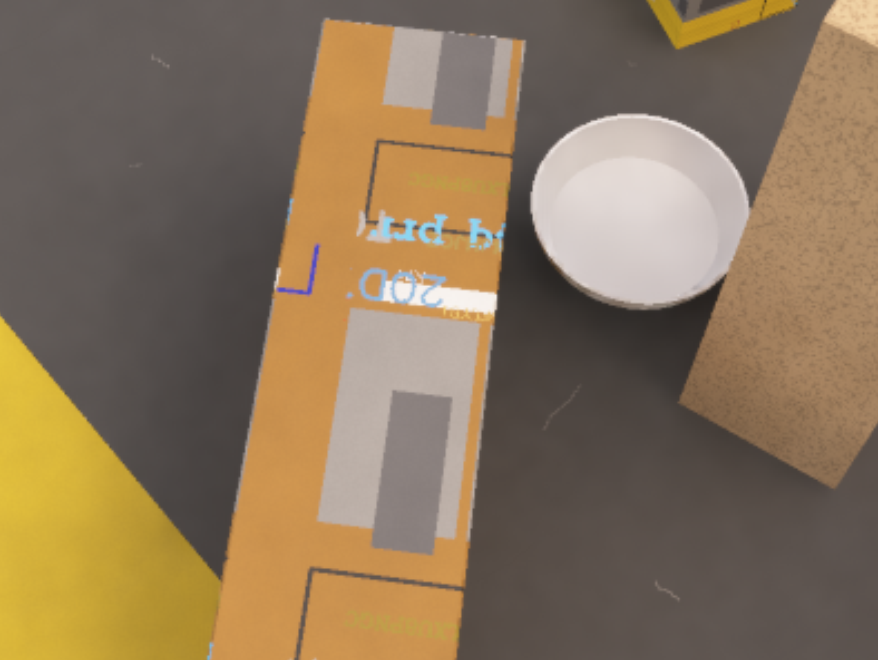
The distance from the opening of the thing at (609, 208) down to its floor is 0.6 inches.
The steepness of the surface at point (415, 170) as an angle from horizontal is 0°.
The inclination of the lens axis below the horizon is 64°.
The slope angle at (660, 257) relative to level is 0°.
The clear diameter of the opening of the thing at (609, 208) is 2.8 inches.
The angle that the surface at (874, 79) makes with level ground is 90°.
